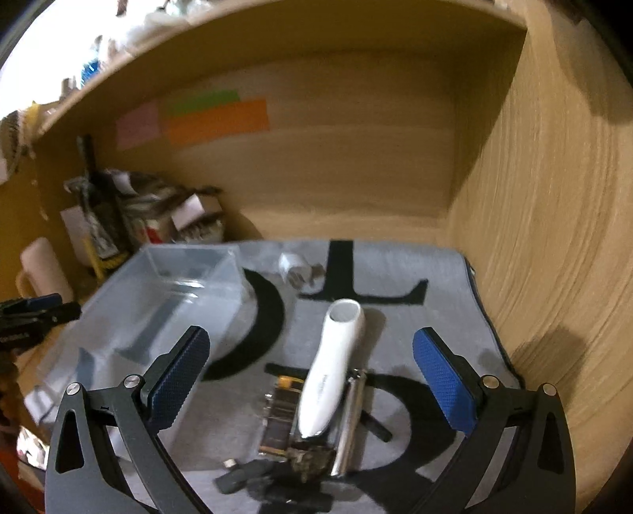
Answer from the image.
### Please verify whether the lens is less than 54cm from the grey lettered mat at <415, 316>. Answer yes or no.
yes

### Nearer to camera: the spot at pixel <397, 290>, or the spot at pixel <273, 184>?
the spot at pixel <397, 290>

### How far from the camera would you say the spot at pixel <283, 362> is, in centimeters?
23.1cm

### I'd like to know which is nearer the camera: the spot at pixel <347, 135> or the spot at pixel <404, 437>.
the spot at pixel <404, 437>

### depth of the spot at pixel <292, 210>
Give it in centimeters.
44.6cm

